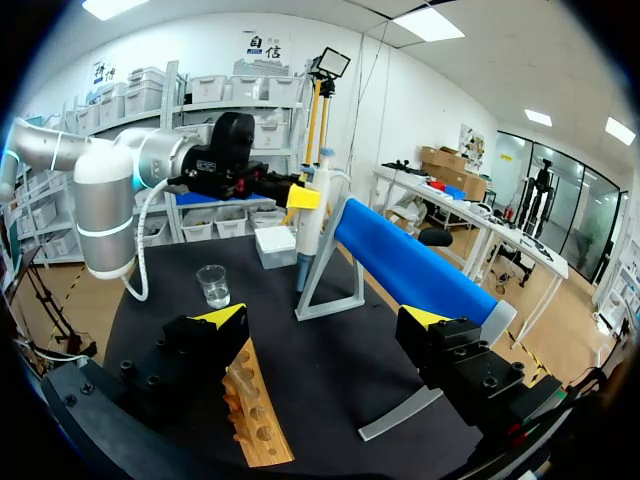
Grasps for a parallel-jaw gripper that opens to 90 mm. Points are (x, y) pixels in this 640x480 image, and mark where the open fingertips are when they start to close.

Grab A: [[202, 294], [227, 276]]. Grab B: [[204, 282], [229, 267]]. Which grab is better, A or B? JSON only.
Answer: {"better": "A", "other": "finger_hits_object"}

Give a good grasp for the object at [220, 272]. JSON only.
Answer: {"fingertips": [[196, 288], [231, 279]]}

